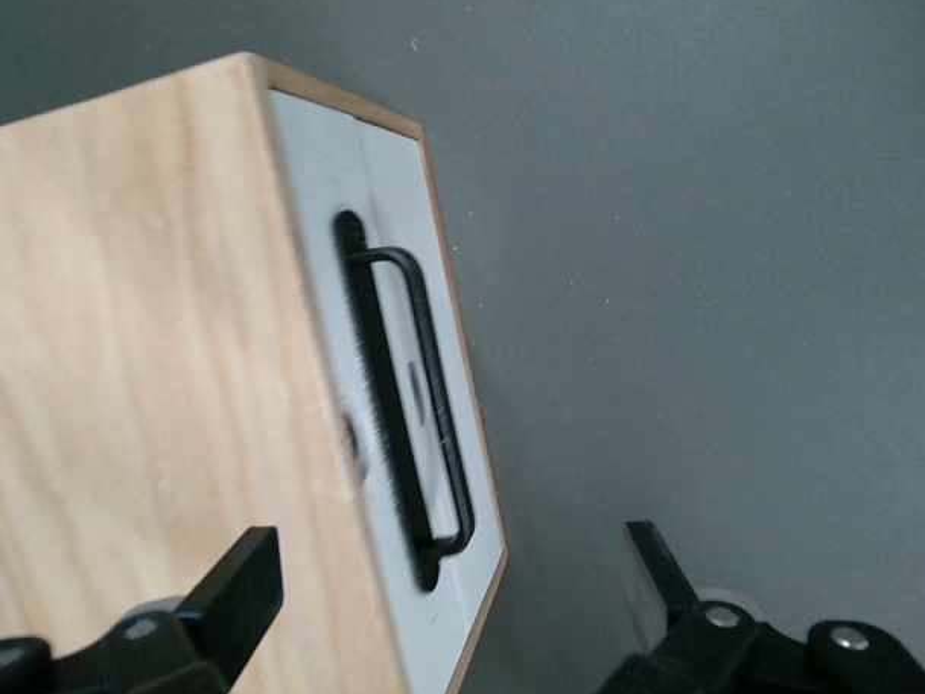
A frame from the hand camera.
Prompt: In the gripper's frame of reference, is the handle at (359,256) up or down from the jaws' axis, and how much?
Response: To bring the jaws onto the handle at (359,256) vertically in the wrist view, the gripper should travel 9.2 centimetres up.

Prompt: How far ahead of the fingertips, in the direction they point, is the handle at (359,256)?
Response: Counting only the direction the gripper points, the handle at (359,256) is ahead of the jaw tips by 13.1 centimetres.

Prompt: Work out how far left or right the handle at (359,256) is from the claw.
Response: Compared with the fingertips, the handle at (359,256) sits off to the side by 5.4 centimetres left.

